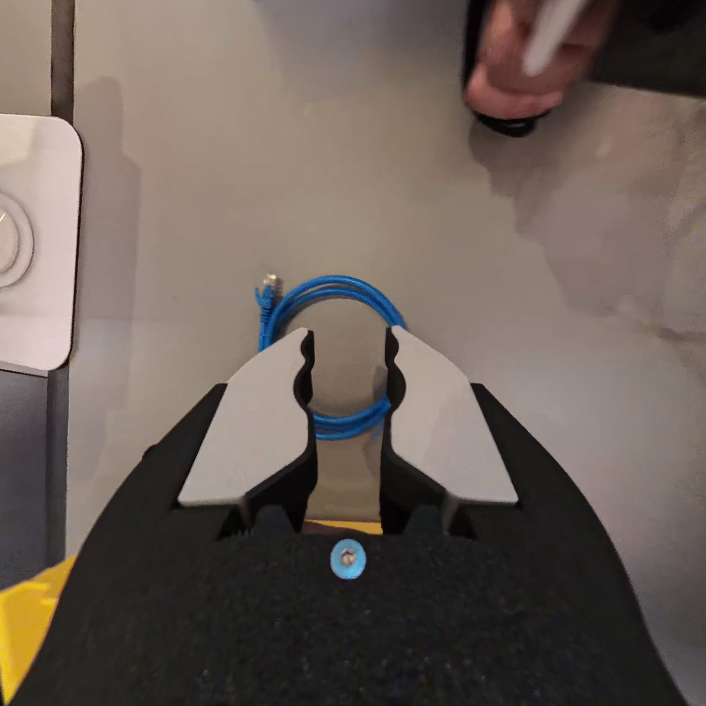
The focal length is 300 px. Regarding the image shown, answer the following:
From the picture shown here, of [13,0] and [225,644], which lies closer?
[225,644]

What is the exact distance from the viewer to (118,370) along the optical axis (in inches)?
10.78

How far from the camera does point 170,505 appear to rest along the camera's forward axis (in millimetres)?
61

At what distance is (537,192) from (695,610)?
31.8 centimetres

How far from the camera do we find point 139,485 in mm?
64

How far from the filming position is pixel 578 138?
0.201 metres

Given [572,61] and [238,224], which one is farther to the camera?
[238,224]

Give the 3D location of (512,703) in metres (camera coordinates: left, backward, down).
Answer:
(-0.019, -0.036, 0.043)

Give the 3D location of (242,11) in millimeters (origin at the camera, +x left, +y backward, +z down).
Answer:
(86, -231, -266)

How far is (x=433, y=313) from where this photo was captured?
22.5 centimetres

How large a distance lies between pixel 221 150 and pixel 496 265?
23.7 cm

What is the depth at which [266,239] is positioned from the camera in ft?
0.794

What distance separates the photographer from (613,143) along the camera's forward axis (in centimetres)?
19.8

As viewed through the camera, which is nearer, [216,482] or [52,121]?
[216,482]

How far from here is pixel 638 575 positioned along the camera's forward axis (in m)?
0.216

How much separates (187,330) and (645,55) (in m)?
0.294

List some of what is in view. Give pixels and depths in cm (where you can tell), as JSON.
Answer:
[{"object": "grey table", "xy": [267, 172], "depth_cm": 23.8}, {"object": "coiled blue ethernet cord", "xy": [336, 284]}]

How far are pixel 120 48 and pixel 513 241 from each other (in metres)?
0.359
